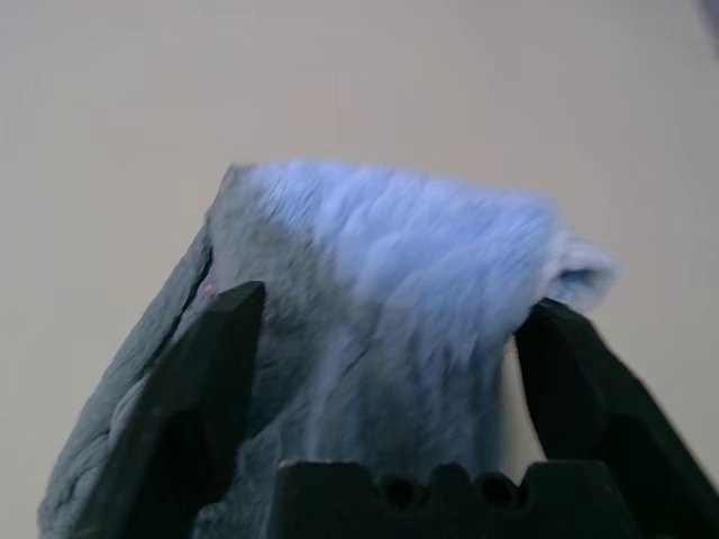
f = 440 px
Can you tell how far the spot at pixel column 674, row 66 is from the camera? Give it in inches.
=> Around 12.8 inches
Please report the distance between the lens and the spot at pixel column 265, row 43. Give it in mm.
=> Around 245 millimeters
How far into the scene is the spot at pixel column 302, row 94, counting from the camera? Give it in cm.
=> Around 23.1 centimeters
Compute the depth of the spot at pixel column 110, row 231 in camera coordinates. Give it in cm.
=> Around 17.2 centimeters
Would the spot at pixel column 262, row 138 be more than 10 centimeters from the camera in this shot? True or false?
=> True
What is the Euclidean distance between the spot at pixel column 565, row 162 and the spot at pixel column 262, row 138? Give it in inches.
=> Around 6.5 inches
